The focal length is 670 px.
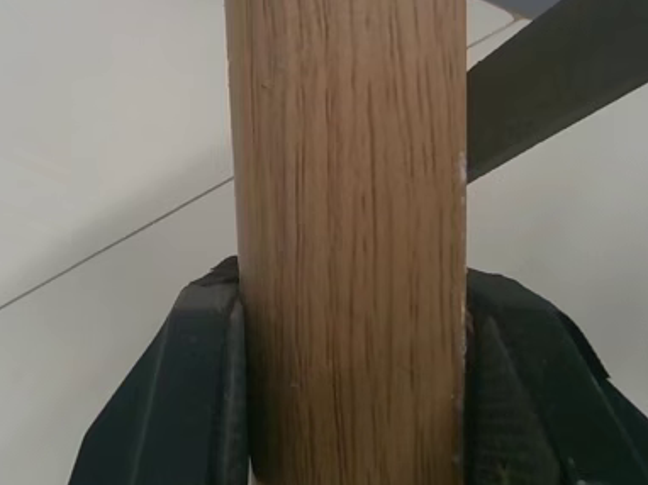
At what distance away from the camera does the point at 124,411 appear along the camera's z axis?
0.066 metres

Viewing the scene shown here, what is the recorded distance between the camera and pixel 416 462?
0.080 metres

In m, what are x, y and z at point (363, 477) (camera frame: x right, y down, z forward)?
(0.005, 0.028, 0.080)

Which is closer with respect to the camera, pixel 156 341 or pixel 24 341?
pixel 156 341

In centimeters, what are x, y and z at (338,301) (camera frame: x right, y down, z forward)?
(0.2, 0.7, 7.7)

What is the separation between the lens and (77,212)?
284 millimetres

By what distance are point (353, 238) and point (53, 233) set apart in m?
0.226

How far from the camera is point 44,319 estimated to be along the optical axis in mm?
240

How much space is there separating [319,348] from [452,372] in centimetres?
1.6

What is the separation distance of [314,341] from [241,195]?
0.069ft

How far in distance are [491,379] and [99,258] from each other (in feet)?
0.727

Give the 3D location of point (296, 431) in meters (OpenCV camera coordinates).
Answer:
(-0.003, 0.023, 0.081)

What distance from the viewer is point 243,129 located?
0.271 feet

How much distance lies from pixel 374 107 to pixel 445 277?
0.070 ft

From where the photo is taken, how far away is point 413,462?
0.261ft

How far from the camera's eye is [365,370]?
77 mm

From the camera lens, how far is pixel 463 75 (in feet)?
0.259

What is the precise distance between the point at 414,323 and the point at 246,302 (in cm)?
2.1

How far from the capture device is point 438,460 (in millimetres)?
80

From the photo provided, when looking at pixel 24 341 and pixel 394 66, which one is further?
pixel 24 341
